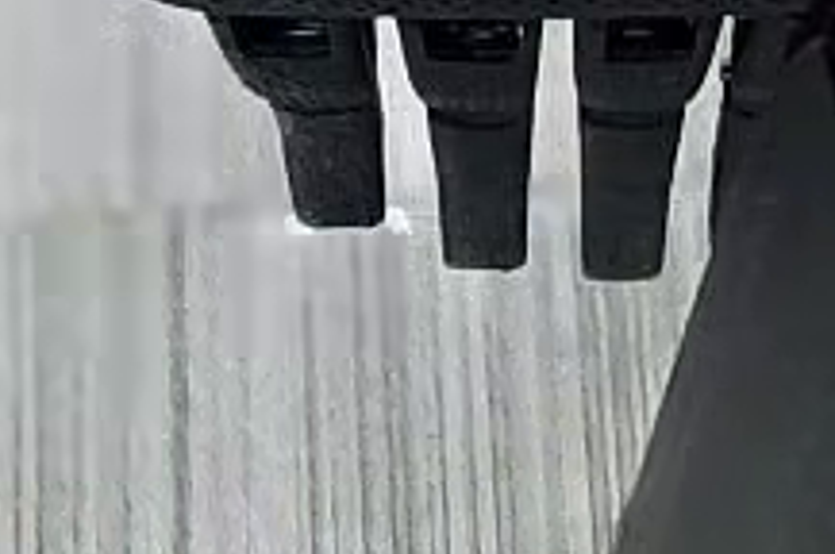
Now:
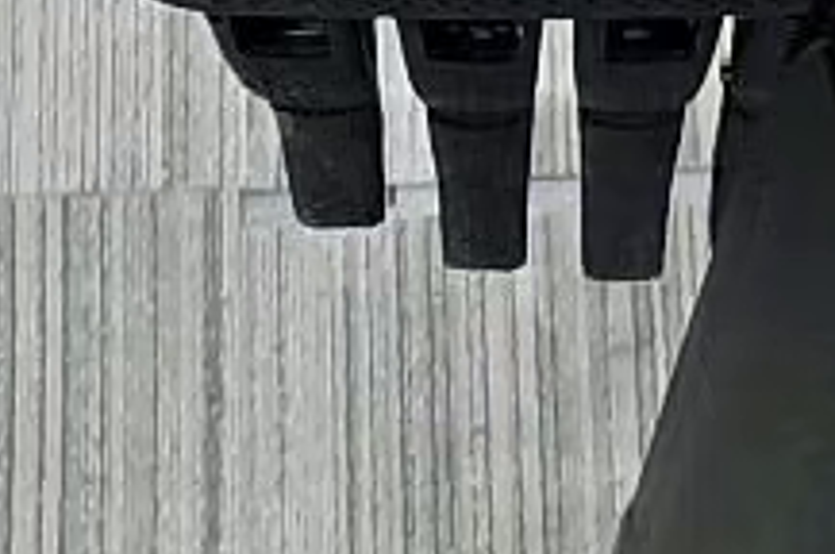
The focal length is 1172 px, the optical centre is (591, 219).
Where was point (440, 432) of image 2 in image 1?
[397, 434]
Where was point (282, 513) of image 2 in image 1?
[249, 514]
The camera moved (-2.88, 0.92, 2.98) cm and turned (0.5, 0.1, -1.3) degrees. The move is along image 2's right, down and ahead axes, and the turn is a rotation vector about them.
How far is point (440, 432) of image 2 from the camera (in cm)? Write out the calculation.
In image 1: (397, 434)
Lens distortion: small
With the camera's turn undone = (397, 434) rotated by (-0.5, -0.1, 1.3) degrees = (390, 440)
Shift in x = 390 - 440 = -50 px
Pixels from centre = 390 - 591 = -201 px
Depth = (focal length * move right - pixels from centre * move ahead) / shift = (1172 * (-2.88) - (-201) * 2.98) / (-50) = (-3375.36 - (-598.98)) / (-50) = -2776.38 / (-50) = 55.5 cm
